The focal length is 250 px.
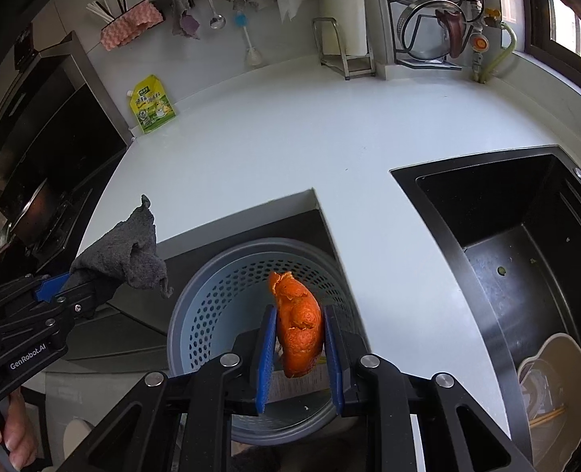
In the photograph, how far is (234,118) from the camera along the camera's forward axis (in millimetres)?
483

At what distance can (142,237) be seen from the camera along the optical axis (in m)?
0.148

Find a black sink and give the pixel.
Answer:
[517,241]

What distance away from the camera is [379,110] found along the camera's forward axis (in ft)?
1.221

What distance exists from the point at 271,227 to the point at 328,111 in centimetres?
24.6

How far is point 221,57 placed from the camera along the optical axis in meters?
0.577

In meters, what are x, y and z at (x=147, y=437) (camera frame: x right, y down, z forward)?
(-0.038, 0.050, 0.039)

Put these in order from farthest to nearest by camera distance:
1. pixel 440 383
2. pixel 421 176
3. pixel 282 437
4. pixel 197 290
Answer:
pixel 197 290 → pixel 421 176 → pixel 282 437 → pixel 440 383

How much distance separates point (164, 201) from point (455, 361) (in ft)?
1.383

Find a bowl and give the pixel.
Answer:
(557,385)

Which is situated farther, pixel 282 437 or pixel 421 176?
pixel 421 176

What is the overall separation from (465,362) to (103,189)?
767mm

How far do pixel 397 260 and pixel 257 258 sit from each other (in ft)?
0.686

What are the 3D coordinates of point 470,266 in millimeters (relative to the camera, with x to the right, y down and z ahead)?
(163, 24, 179)

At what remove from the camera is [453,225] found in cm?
33.8

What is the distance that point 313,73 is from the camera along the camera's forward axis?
22.98 inches

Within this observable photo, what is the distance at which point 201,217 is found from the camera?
304mm

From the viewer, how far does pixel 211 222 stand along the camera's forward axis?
0.972 ft
